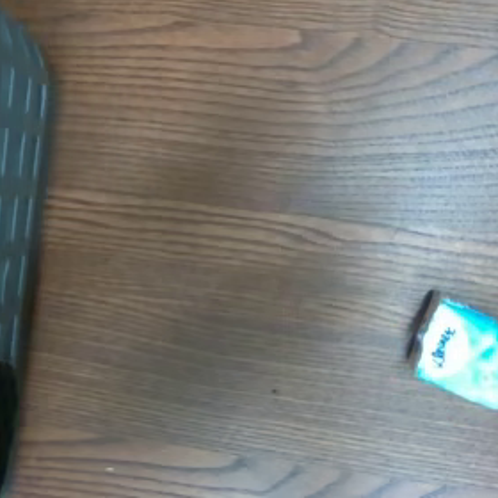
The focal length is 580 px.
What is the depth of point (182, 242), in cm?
38.8
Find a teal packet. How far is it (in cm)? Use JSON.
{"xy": [479, 356], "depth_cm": 34.3}
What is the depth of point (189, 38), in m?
0.392
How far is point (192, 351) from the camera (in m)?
0.386
